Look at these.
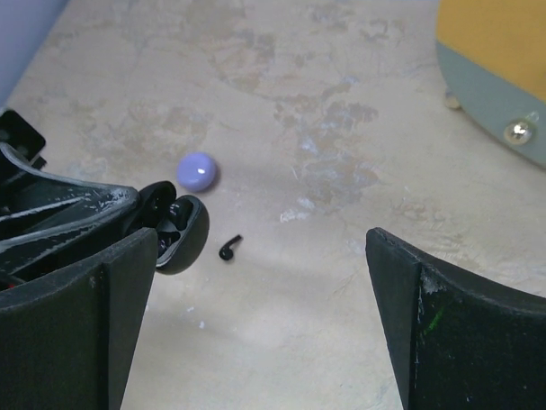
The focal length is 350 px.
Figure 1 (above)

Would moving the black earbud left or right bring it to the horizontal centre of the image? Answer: right
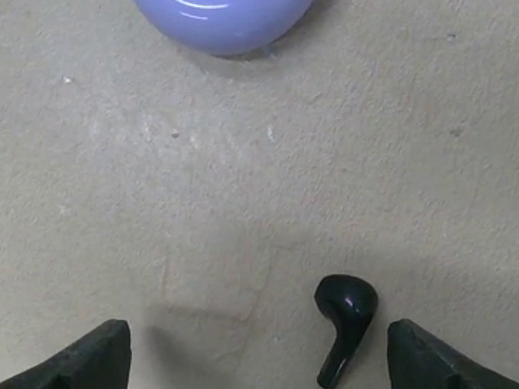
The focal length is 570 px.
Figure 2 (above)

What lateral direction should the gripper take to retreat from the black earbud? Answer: left
